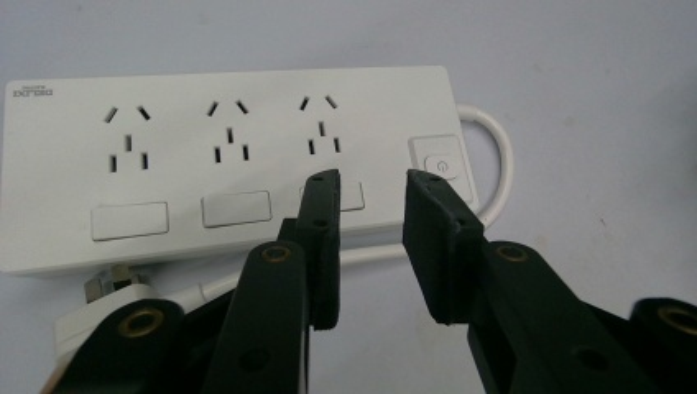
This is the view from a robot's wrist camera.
> Which vertical line of a 3x3 composition grid lies farther from the white power strip: right or left?
A. left
B. right
B.
> Which side should I shove the switch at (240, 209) from, right or left, so it slides out of the frame across the closer side edge?
A. left
B. right
B.
